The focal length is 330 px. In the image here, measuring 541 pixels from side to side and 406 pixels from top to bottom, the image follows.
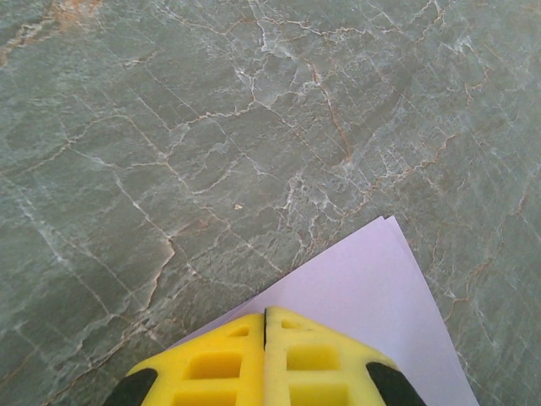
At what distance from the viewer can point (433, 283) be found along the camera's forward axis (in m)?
0.135

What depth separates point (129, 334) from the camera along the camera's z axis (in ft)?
0.266

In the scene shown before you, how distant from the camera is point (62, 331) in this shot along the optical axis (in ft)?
0.246

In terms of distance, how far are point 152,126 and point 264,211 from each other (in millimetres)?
42

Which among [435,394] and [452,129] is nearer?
[435,394]

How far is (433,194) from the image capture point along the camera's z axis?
15.0cm

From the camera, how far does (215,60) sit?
11.3 centimetres

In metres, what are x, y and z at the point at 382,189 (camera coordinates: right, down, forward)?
(0.047, -0.006, 0.135)

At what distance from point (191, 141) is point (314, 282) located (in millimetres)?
59

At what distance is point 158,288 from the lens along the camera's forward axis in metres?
0.087

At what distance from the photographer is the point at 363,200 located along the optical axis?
129 millimetres

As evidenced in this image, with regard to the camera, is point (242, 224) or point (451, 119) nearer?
point (242, 224)

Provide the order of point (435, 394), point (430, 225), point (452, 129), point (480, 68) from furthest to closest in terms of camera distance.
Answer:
point (480, 68) > point (452, 129) > point (430, 225) > point (435, 394)

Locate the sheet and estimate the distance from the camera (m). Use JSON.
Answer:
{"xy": [372, 288], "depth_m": 0.119}

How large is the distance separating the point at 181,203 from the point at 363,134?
0.083 m

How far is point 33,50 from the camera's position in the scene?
87 mm

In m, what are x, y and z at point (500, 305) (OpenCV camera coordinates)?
(0.109, 0.047, 0.153)

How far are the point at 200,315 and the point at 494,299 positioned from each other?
0.452 ft
